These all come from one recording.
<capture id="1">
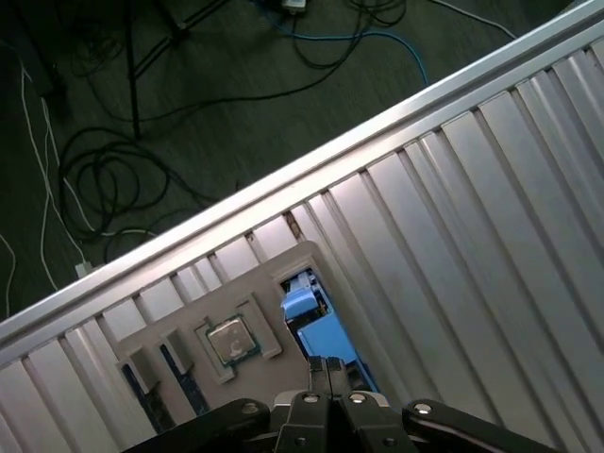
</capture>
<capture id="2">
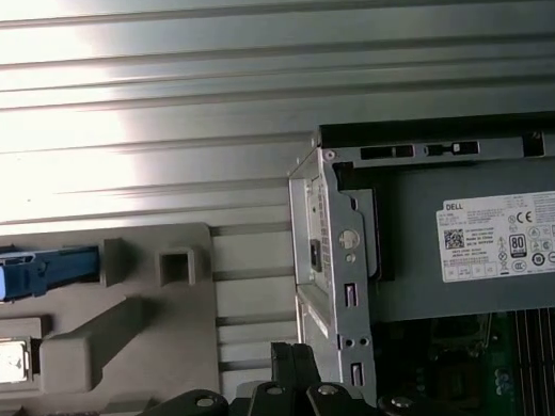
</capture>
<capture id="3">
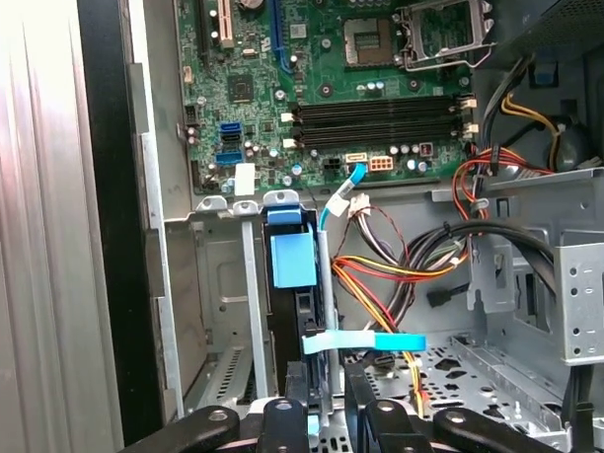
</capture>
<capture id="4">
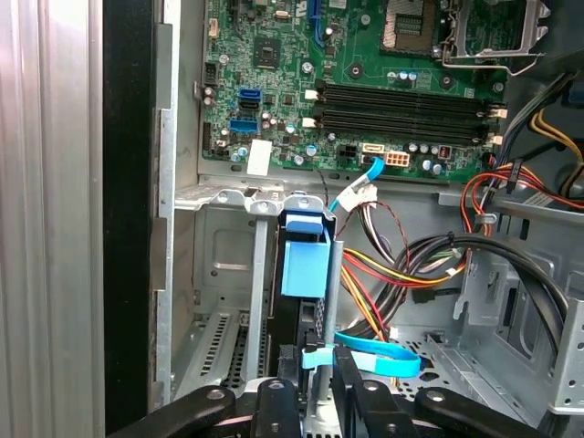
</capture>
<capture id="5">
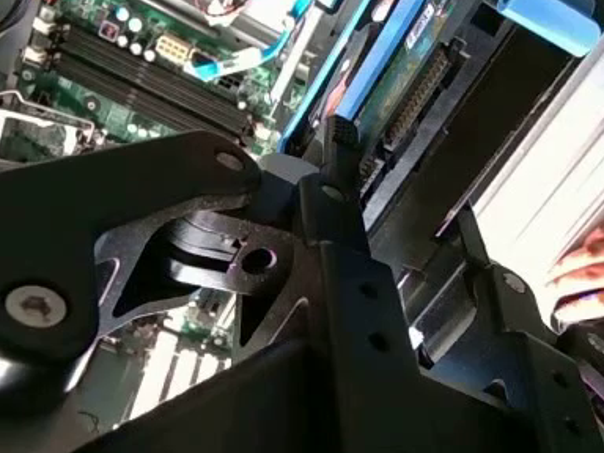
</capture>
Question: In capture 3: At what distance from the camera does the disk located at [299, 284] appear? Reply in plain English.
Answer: Roughly 194 mm.

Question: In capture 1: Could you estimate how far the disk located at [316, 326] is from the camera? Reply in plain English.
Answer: About 186 mm.

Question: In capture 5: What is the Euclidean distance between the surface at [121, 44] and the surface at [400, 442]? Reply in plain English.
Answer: Somewhere around 377 mm.

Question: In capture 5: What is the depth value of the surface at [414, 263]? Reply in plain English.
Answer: The surface at [414, 263] sits about 145 mm away.

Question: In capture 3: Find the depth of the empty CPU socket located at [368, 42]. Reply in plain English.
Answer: It's roughly 331 mm from the lens.

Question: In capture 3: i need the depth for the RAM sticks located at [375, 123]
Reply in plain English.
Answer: Around 331 mm.

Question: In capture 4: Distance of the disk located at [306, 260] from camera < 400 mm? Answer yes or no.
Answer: yes

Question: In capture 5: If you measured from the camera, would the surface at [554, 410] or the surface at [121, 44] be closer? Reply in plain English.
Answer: The surface at [554, 410] is nearer.

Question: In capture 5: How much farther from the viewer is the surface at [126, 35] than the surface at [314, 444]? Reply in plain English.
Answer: It's 329 mm farther away.

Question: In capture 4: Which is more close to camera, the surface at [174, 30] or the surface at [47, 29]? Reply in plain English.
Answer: The surface at [174, 30].

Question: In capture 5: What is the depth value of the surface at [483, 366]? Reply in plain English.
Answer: Estimated at 108 mm.

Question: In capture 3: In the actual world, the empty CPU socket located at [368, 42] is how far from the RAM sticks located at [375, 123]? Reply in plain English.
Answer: Somewhere around 68 mm.

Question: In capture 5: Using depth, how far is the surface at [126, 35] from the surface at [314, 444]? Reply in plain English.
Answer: Around 378 mm.

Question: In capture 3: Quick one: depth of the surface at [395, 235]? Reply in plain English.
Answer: 351 mm, roughly.

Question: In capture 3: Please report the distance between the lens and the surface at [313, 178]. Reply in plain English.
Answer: Maybe 333 mm.

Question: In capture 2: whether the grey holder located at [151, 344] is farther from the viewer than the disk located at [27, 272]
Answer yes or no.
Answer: yes

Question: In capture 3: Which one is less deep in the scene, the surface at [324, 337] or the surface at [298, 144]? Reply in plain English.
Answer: The surface at [324, 337] is closer.

